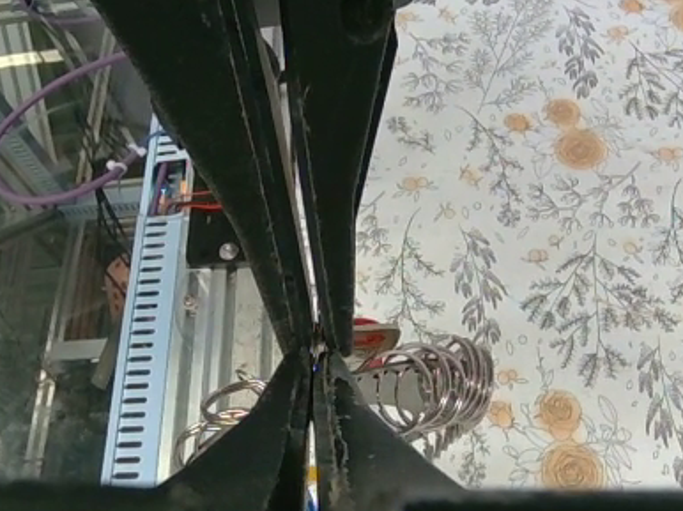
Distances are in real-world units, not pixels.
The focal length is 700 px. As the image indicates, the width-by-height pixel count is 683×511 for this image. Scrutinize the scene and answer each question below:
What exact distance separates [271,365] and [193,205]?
156 millimetres

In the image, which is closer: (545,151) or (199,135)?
(199,135)

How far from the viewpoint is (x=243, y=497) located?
2.81 inches

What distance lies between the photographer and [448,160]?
574mm

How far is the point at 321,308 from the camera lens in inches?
5.66

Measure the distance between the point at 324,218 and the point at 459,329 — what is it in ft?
1.262

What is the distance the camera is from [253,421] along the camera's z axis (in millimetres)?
100

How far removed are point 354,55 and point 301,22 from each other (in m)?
0.010

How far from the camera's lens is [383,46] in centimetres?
10.9

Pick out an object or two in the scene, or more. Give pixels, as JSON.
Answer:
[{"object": "keyring", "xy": [429, 384]}, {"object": "red tag", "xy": [370, 335]}]

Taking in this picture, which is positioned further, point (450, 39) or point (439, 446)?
point (450, 39)

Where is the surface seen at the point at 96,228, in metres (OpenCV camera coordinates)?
(-0.207, -0.022, 0.580)

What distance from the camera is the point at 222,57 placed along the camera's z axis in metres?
0.106

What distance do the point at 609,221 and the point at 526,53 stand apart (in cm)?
18.4

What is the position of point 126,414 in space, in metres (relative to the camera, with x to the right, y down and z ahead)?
(-0.155, 0.115, 0.491)

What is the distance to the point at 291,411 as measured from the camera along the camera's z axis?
0.105 metres

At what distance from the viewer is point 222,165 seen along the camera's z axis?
0.390 ft
